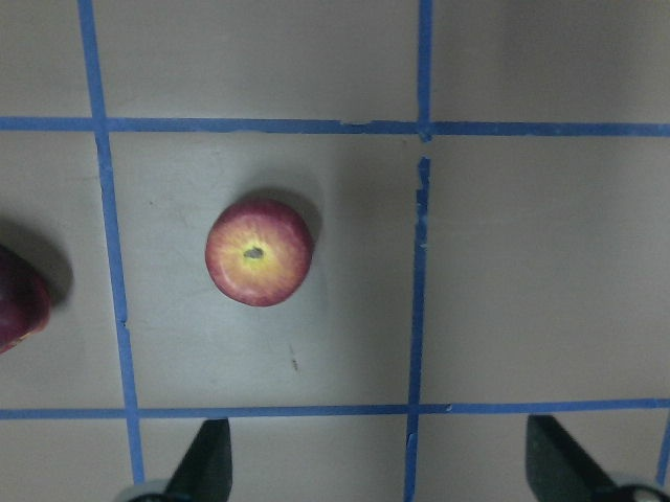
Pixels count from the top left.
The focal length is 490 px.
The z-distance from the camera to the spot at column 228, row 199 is 37.2 centimetres.
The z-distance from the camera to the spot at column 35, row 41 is 33.8 centimetres.
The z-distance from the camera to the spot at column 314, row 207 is 37.7 centimetres.
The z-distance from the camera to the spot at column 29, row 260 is 37.6 centimetres.
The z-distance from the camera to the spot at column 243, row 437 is 42.4 centimetres.
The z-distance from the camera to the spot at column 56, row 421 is 41.1 centimetres.
